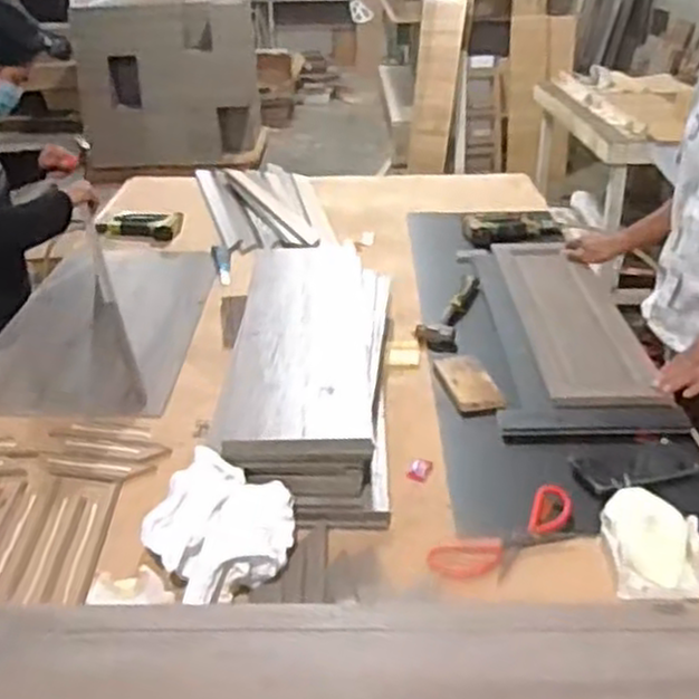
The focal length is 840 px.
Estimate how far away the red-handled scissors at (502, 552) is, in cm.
108.1
